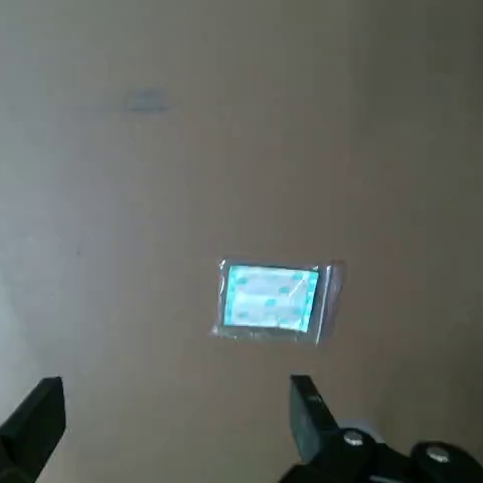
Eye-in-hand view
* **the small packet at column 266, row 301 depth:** 16.0 in.
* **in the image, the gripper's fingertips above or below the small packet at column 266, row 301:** Below.
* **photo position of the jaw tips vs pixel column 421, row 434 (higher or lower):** Higher.
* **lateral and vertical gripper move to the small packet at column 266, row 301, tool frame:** Right by 2.9 in and down by 1.4 in.
